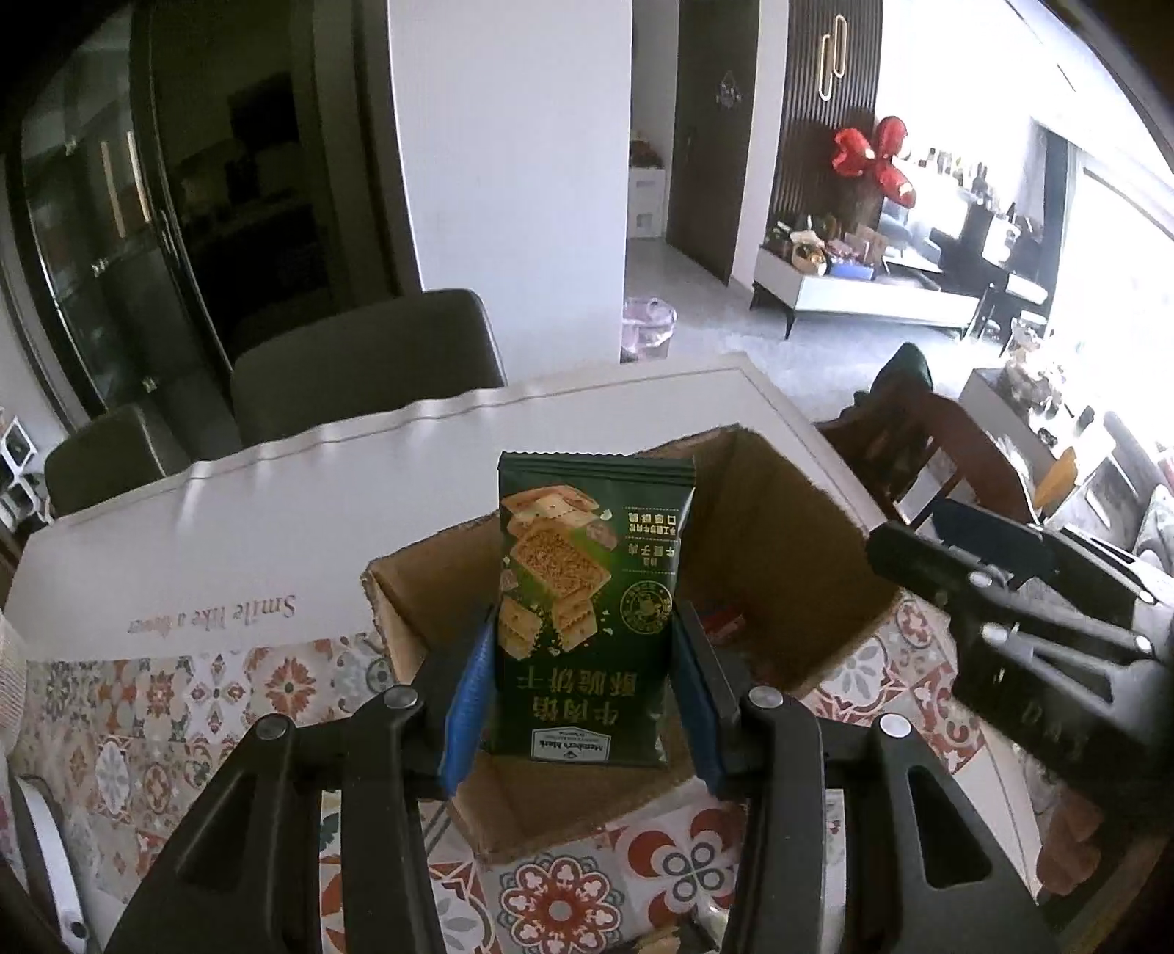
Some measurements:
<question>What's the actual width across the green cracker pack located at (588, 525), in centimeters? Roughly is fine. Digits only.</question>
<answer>4</answer>
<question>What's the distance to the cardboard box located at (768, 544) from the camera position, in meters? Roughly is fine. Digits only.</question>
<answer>0.28</answer>
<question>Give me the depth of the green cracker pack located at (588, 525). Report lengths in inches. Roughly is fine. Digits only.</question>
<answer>4</answer>
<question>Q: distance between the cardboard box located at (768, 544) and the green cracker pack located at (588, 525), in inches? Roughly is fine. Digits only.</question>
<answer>8</answer>
